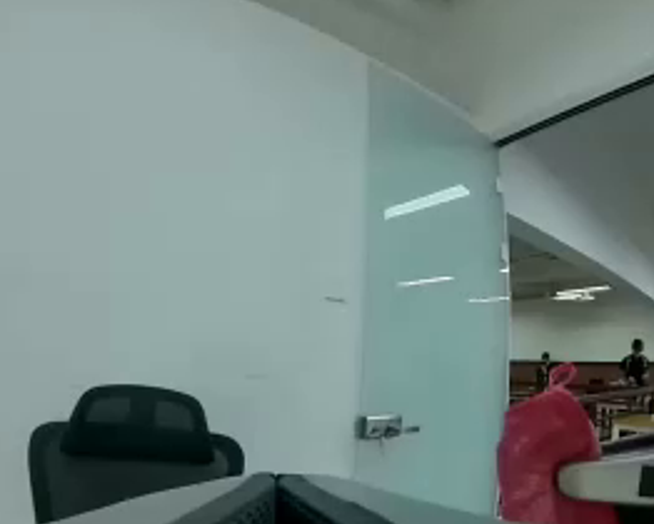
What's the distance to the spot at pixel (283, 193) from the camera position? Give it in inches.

48.7in

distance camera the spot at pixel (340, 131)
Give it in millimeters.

1432mm

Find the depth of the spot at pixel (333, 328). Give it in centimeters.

124.4cm

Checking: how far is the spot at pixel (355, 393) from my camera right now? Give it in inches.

49.0in

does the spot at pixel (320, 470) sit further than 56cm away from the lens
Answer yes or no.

yes

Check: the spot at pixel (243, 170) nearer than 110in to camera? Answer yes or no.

yes

